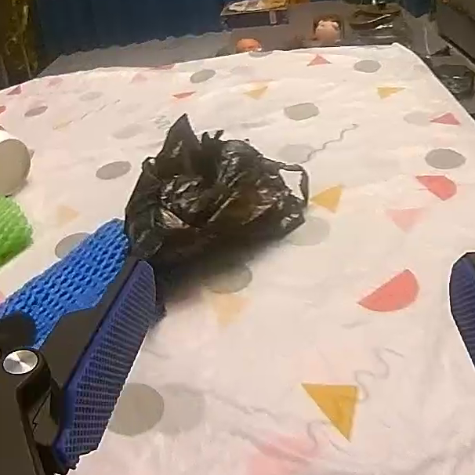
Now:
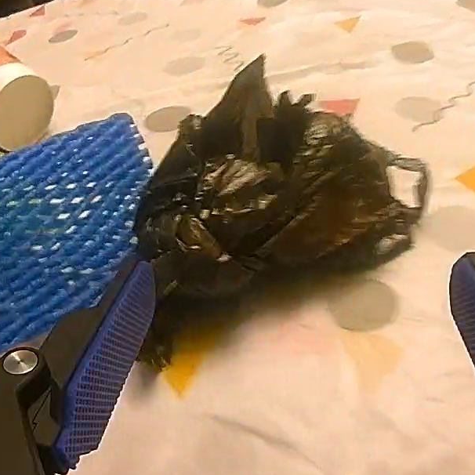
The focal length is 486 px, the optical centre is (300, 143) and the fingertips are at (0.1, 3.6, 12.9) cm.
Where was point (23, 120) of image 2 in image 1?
[8, 173]
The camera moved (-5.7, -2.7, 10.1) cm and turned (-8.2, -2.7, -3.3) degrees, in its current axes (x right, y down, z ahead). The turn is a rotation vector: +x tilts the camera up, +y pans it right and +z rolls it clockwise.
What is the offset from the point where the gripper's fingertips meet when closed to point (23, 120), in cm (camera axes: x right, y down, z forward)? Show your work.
Same point in image 1: (8, 173)
Lens distortion: too large to triangulate
Estimated depth: about 27.2 cm
Right of the camera: about -17.6 cm
Down from the camera: about -1.5 cm
Offset = (right, down, depth) - fingertips = (-17.6, -1.5, 27.2) - (0.1, 3.6, 12.9) = (-17.7, -5.1, 14.3) cm
Would closing now pinch that exact spot? no
